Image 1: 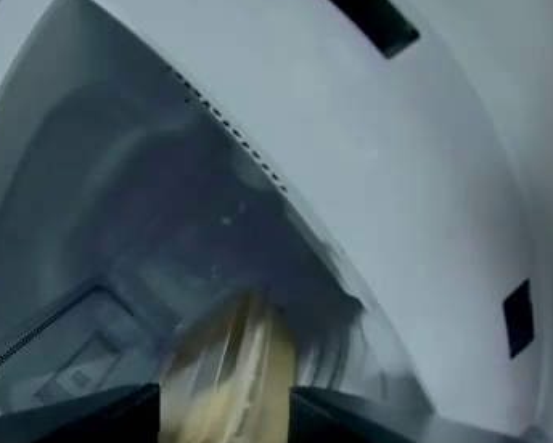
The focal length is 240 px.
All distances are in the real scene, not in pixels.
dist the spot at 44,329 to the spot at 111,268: 143 mm
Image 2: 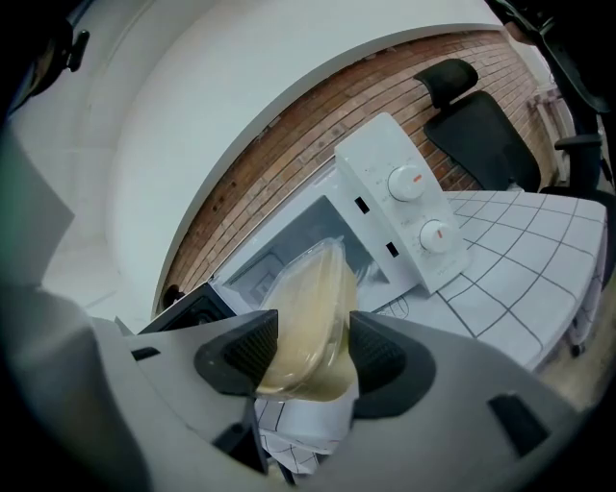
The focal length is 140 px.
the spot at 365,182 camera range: 150 mm
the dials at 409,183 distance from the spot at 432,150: 657 mm
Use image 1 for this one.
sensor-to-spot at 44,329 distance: 172 mm
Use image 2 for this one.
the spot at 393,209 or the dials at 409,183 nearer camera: the dials at 409,183
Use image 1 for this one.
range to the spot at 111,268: 308 mm
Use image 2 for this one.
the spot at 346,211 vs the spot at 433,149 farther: the spot at 433,149
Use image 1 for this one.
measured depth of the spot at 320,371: 129 mm
